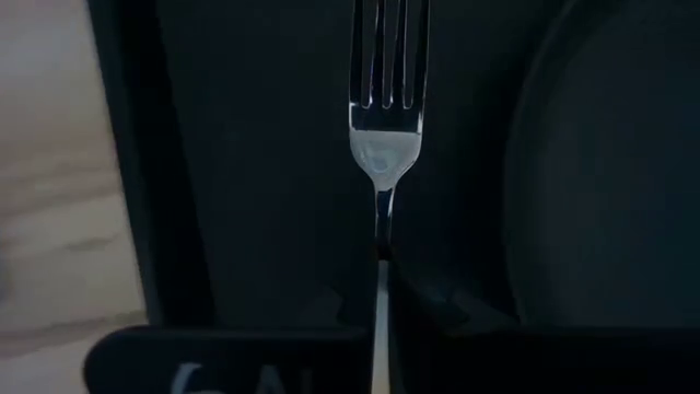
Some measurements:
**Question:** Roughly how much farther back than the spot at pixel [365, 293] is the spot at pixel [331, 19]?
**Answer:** approximately 3.4 in

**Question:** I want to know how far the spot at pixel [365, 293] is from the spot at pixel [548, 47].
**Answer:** approximately 5.9 in

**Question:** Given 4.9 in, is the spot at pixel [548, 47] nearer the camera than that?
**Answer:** no

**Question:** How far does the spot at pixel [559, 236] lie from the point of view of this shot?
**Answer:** approximately 6.3 in

